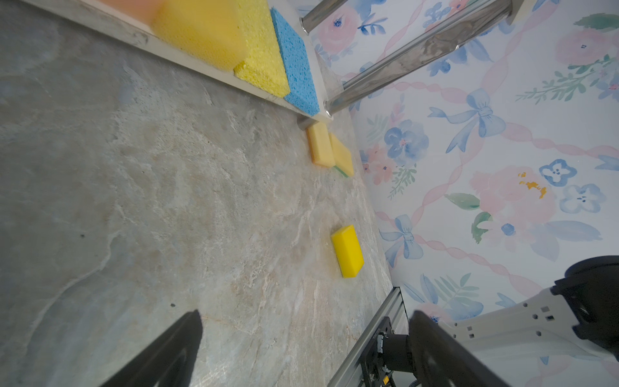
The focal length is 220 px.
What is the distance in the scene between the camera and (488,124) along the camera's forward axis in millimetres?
636

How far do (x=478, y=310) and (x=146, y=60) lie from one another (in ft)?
2.938

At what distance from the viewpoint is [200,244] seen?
21.2 centimetres

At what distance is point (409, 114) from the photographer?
2.494ft

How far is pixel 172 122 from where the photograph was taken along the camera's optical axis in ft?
0.720

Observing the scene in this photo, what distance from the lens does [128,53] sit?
201mm

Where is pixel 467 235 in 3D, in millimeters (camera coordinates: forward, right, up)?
(651, 490, -102)

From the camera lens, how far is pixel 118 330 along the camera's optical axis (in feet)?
0.489

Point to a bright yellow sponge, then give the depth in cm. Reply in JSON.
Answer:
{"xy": [347, 251], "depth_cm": 42.6}

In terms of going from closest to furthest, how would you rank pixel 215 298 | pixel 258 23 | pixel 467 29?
pixel 215 298
pixel 258 23
pixel 467 29

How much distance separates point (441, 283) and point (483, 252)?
0.148m

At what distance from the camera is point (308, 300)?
0.327 metres

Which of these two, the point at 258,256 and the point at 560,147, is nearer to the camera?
the point at 258,256

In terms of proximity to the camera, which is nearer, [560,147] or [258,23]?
[258,23]

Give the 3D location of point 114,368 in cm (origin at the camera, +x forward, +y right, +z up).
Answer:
(14.3, -12.6, -10.5)

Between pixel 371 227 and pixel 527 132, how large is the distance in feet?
1.573

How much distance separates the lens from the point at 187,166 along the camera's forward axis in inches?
8.74

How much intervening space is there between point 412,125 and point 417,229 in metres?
0.335
